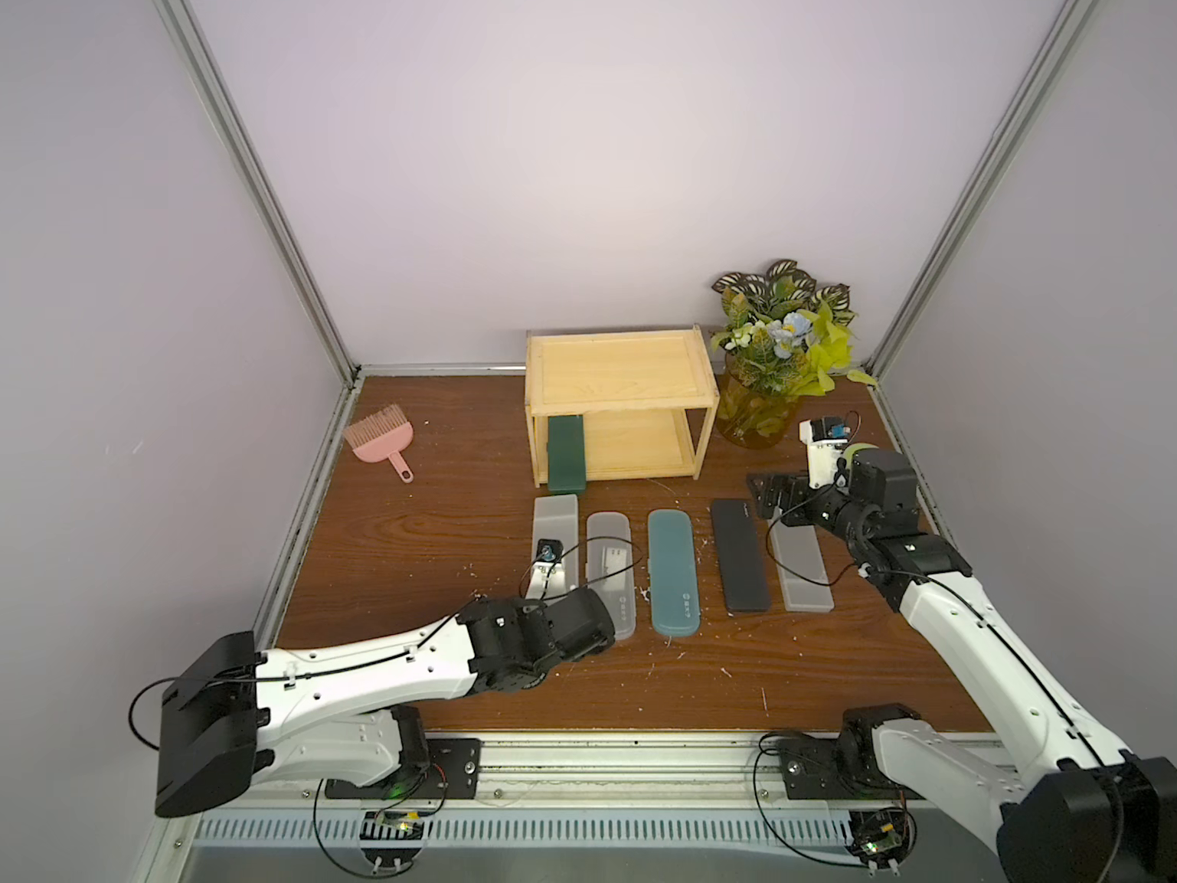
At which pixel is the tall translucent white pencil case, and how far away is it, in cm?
(805, 577), 70.1 cm
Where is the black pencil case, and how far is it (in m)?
(745, 570), 0.925 m
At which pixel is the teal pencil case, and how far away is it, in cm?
(676, 604), 88.0 cm
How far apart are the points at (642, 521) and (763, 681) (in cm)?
31.0
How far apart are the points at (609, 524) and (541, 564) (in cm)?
29.0
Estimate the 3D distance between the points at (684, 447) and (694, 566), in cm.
24.2
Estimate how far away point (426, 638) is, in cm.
51.1
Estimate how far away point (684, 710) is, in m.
0.799
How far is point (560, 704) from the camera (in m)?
0.808
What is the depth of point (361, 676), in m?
0.469
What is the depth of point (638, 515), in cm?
99.3
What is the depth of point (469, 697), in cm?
53.6
